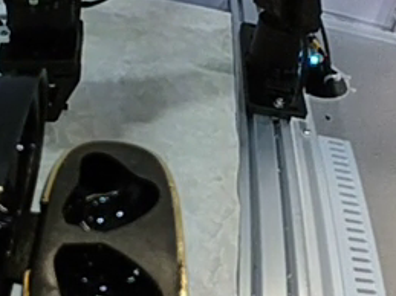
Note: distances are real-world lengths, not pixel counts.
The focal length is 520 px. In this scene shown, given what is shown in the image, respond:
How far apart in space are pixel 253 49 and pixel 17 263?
0.54 metres

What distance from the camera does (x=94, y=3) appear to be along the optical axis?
62.7 cm

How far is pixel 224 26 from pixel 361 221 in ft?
1.15

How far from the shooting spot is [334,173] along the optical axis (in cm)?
51.2

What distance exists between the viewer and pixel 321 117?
1.903ft

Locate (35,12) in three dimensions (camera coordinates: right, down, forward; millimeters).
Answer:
(-124, -104, 378)

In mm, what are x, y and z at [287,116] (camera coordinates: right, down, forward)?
(98, -32, 561)

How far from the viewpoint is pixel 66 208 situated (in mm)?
84

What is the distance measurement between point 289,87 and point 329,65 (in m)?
0.11

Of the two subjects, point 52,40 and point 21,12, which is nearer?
point 21,12

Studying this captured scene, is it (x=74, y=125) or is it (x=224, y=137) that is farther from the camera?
(x=224, y=137)

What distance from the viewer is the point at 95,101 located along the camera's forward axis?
0.52 meters

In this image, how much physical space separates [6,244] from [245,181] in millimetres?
414

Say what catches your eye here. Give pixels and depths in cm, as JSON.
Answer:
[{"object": "case", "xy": [100, 281], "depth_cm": 7.6}]

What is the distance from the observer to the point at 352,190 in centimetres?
49.7

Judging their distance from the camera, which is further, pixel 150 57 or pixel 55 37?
pixel 150 57

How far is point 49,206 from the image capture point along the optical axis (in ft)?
0.27

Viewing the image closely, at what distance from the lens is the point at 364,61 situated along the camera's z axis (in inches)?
28.09
